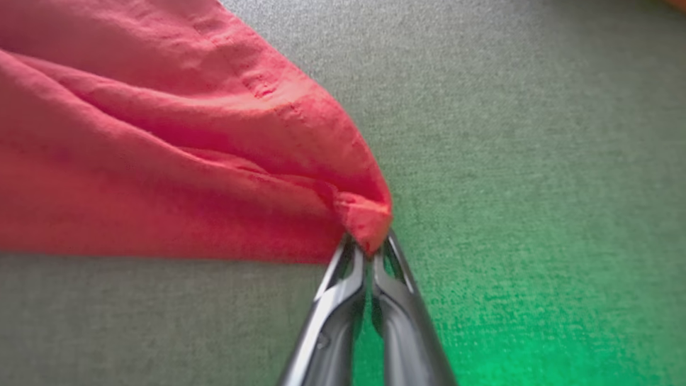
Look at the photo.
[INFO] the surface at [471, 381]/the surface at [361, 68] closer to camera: The surface at [471, 381].
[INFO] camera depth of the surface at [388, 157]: 120 millimeters.
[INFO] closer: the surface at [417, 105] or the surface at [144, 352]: The surface at [144, 352].
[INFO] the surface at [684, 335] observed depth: 90 millimeters.
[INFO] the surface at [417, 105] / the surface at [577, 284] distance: 80 millimeters.
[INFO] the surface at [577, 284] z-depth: 98 millimeters.
